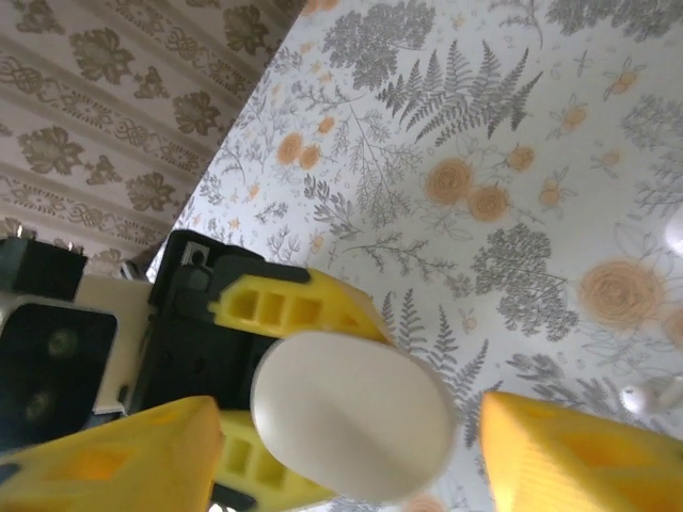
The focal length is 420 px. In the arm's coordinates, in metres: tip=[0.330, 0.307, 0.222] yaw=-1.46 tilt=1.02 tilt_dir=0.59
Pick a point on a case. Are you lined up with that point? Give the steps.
Case: pixel (352, 416)
Spot straight below the gripper: (392, 416)
Error right in the image ≈ -0.011 m
Error up in the image ≈ 0.000 m
Image right, in the arm's axes = (cos(yaw), sin(yaw)) = (cos(-1.46), sin(-1.46)) = (0.111, -0.994)
Image up, in the arm's axes = (-sin(yaw), cos(yaw)) = (0.994, 0.111)
Move = error right × image right + error up × image up = -0.011 × (0.111, -0.994) + 0.000 × (0.994, 0.111) = (-0.001, 0.011) m
Goal = tip + move = (0.330, 0.307) + (-0.001, 0.011) = (0.329, 0.318) m
Distance to move = √((-0.001)² + 0.011²) = 0.011 m
Lined up (within 0.02 m)? 0.011 < 0.02, so yes
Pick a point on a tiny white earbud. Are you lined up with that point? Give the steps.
Tiny white earbud: pixel (646, 400)
Spot straight below the gripper: (392, 416)
Error right in the image ≈ 0.046 m
Error up in the image ≈ 0.011 m
Image right, in the arm's axes = (cos(yaw), sin(yaw)) = (cos(-1.46), sin(-1.46)) = (0.111, -0.994)
Image up, in the arm's axes = (-sin(yaw), cos(yaw)) = (0.994, 0.111)
Move = error right × image right + error up × image up = 0.046 × (0.111, -0.994) + 0.011 × (0.994, 0.111) = (0.016, -0.045) m
Goal = tip + move = (0.330, 0.307) + (0.016, -0.045) = (0.346, 0.262) m
Distance to move = √(0.016² + (-0.045)²) = 0.048 m
Lined up (within 0.02 m)? 0.048 ≥ 0.02, so no
